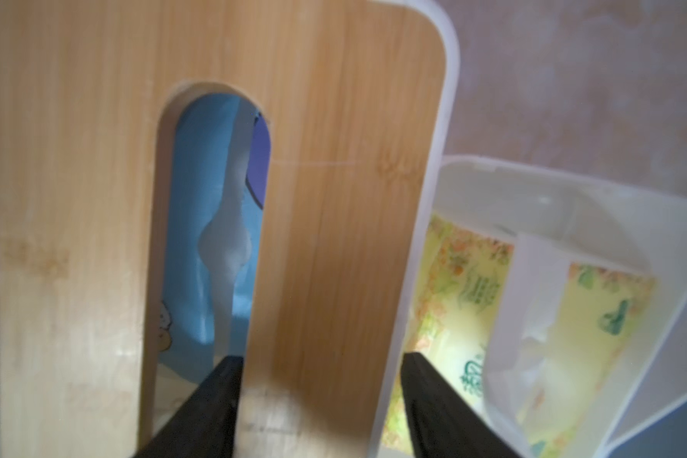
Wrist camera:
1. Find: distance between gripper tips and the yellow tissue paper pack at 464,262. Give it in centimeters. Answer in JSON.
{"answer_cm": 7.8}
